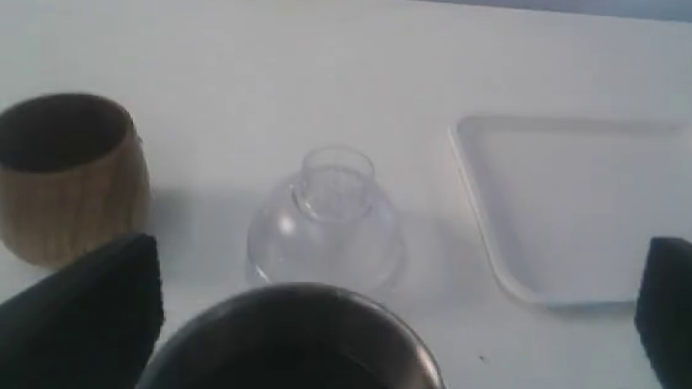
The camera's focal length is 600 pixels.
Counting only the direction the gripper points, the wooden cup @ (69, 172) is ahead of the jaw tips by 15.9 cm.
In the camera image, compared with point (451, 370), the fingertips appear higher.
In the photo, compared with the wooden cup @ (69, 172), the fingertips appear lower.
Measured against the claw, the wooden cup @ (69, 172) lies left.
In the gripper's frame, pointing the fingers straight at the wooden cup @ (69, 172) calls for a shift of 15.5 cm to the left and 5.9 cm down.
